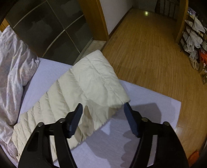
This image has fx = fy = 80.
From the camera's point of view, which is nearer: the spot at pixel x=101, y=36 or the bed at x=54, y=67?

bed at x=54, y=67

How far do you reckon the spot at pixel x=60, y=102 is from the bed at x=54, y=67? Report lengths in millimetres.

132

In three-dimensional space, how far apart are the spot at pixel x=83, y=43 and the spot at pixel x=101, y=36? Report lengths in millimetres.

314

